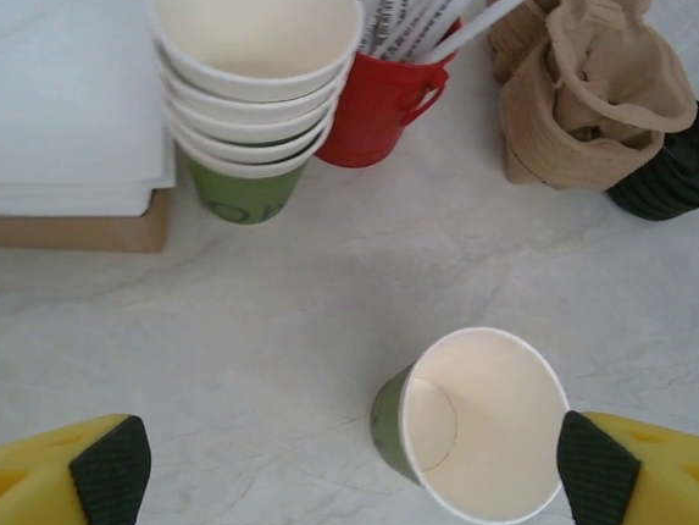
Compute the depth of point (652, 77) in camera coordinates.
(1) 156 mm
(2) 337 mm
2
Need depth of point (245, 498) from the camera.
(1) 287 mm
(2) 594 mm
1
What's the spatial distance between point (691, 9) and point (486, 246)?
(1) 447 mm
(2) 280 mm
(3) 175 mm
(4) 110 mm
1
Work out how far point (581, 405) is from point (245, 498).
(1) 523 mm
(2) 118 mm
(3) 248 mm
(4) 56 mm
3
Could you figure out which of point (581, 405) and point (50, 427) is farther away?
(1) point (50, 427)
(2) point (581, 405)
2
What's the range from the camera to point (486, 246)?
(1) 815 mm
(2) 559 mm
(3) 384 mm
3
